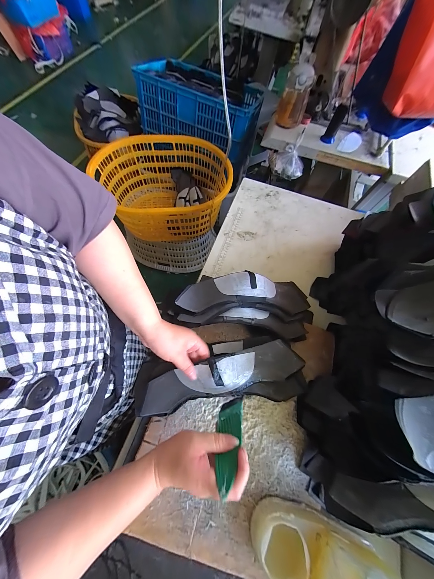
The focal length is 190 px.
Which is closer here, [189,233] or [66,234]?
[66,234]

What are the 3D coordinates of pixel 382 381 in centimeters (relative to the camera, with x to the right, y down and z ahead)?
(24.9, 13.9, 28.8)

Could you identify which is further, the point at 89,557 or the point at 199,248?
the point at 199,248

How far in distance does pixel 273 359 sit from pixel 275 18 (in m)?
2.37

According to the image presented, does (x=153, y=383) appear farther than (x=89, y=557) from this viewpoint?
Yes

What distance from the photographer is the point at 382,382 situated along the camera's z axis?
0.946 ft

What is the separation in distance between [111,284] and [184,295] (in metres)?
0.17

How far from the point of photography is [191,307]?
41.6 centimetres

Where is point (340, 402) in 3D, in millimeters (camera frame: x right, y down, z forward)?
(241, 220, 373)

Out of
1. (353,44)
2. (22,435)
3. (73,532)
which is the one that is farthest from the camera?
(353,44)

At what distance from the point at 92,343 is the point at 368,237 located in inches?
21.80

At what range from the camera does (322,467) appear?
341 mm

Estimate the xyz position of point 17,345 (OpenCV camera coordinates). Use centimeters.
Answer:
(-14.1, 4.0, 13.6)

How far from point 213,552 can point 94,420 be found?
11.34 inches

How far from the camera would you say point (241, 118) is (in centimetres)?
91.2

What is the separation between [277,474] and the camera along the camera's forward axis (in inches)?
13.85

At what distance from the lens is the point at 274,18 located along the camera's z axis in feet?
4.59

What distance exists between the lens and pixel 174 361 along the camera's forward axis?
318 mm

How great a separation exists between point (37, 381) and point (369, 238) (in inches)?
23.05

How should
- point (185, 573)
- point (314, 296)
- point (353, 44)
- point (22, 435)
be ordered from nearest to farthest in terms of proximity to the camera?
point (22, 435)
point (185, 573)
point (314, 296)
point (353, 44)

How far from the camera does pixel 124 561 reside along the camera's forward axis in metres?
0.30

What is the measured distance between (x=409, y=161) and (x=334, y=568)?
1.21 m

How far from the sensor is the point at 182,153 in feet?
3.36
